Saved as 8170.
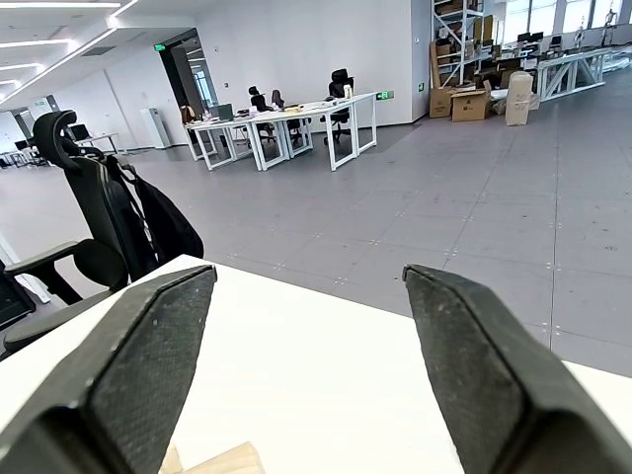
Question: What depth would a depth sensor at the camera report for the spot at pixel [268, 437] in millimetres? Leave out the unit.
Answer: 306

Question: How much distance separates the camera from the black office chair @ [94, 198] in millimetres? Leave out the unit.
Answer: 865

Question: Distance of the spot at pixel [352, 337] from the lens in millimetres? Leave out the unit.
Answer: 390

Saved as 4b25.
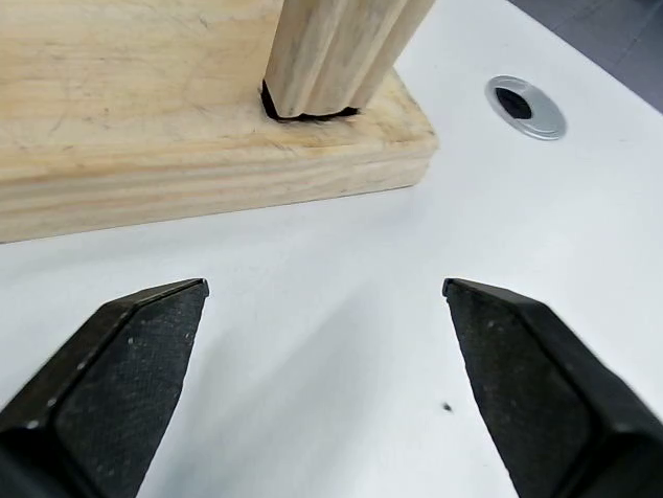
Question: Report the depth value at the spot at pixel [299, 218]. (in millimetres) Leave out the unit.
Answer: 146

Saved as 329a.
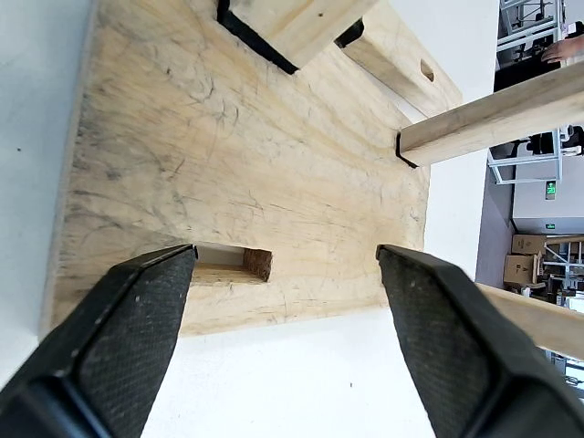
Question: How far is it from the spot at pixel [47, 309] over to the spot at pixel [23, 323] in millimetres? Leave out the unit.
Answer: 8

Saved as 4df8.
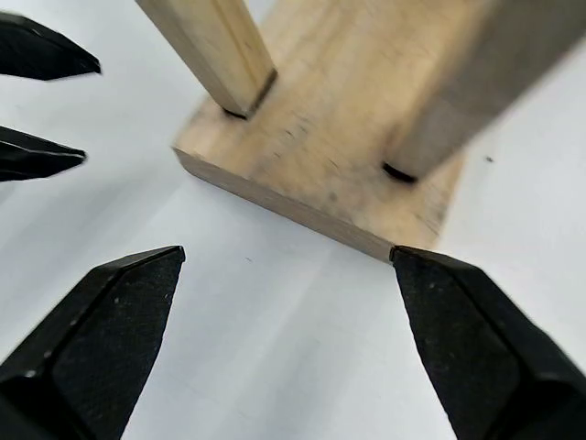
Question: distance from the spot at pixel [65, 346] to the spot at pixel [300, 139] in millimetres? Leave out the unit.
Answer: 126

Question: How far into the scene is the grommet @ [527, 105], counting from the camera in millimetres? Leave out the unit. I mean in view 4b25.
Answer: 244

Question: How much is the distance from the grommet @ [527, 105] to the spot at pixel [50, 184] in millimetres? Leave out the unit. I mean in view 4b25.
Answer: 288

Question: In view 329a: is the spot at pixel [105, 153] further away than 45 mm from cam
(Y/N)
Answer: Y

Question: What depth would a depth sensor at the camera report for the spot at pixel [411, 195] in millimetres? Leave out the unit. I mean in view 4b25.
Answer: 170

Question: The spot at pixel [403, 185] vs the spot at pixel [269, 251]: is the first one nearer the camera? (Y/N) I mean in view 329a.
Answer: N

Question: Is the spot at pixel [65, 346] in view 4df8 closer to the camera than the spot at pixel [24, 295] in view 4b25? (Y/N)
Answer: Y

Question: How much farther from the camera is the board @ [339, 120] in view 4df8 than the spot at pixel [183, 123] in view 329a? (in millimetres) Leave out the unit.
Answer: 50

